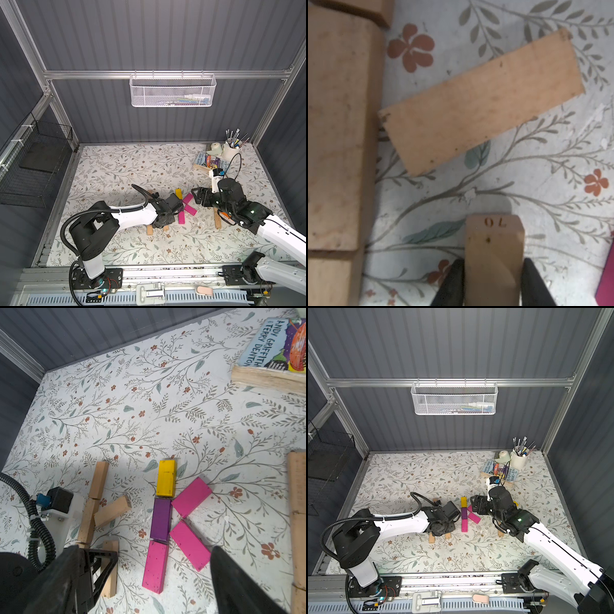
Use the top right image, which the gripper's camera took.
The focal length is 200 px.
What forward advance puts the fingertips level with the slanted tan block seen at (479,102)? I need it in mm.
~12 millimeters
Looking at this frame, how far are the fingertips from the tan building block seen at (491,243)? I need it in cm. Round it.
~2 centimeters
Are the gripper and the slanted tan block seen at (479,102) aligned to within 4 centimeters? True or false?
false
